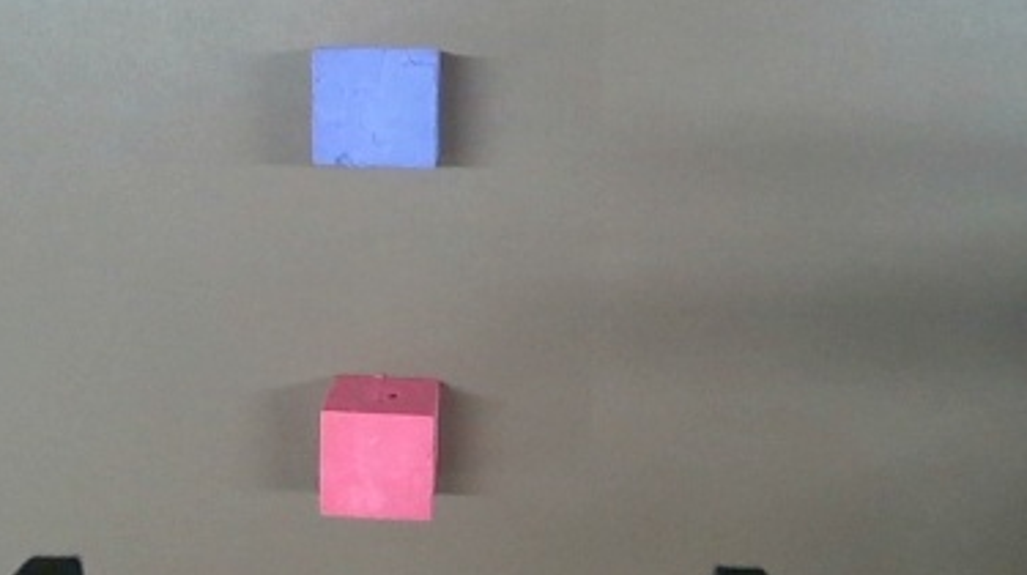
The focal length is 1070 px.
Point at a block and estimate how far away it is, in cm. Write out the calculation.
Pixel: (382, 420)
Edge pixels: (380, 376), (380, 518)
Apparent span = 518 - 376 = 142 px
Physical span: about 7.8 cm
Distance = focal length * physical span / apparent span = 1070 * 7.8 / 142 = 58.8 cm
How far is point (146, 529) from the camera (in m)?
0.630
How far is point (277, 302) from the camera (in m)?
0.605
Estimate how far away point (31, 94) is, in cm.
58.7
